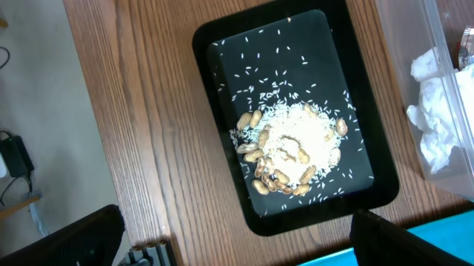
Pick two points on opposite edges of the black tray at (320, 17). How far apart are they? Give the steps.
True size: about 19.4 cm
Edges: (220, 135), (371, 90)
Apparent size = sqrt((371 - 220)^2 + (135 - 90)^2) = 158 px
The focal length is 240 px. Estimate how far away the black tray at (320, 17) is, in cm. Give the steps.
Depth = focal length * true size / apparent size = 240 * 19.4 / 158 = 29.5 cm
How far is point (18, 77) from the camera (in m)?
1.18
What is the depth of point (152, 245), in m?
0.33
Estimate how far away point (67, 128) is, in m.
1.17
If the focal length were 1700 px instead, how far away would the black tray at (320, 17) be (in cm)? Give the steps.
Depth = focal length * true size / apparent size = 1700 * 19.4 / 158 = 208.7 cm
